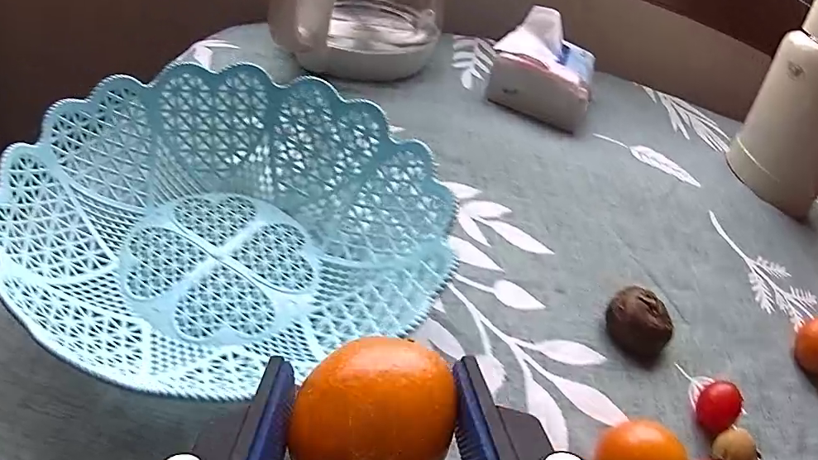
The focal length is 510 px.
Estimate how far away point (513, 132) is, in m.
0.401
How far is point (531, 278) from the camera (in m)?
0.281
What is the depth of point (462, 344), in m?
0.239
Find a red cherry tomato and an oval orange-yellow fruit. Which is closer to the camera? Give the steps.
Red cherry tomato: pixel (720, 398), depth ≈ 20.5 cm
Oval orange-yellow fruit: pixel (371, 428), depth ≈ 9.5 cm
Compare the depths: 9.5 < 20.5
Closer: oval orange-yellow fruit
